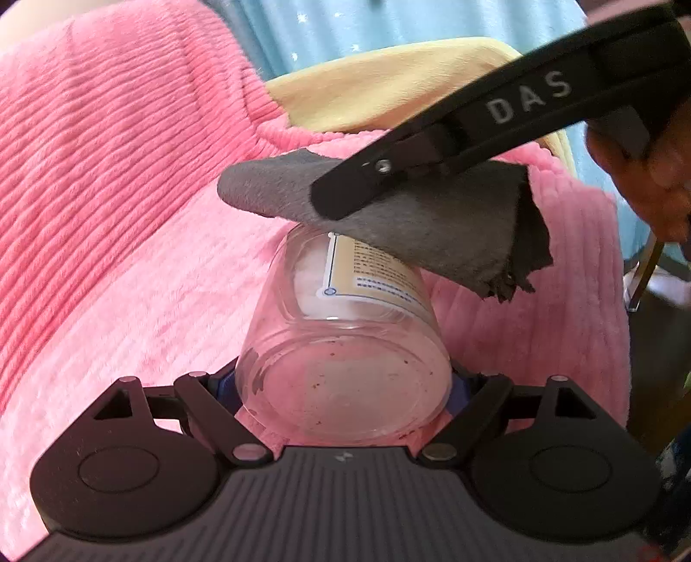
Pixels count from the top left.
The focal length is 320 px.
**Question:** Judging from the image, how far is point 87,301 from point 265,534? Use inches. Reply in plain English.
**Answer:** approx 15.9 inches

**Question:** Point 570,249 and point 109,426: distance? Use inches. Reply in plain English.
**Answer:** They're about 10.3 inches apart.

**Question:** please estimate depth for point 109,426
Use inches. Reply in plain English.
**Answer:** 2.3 inches.

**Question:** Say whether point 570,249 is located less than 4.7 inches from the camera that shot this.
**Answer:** nope

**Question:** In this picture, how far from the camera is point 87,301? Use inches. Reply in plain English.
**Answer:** It's about 12.0 inches away.

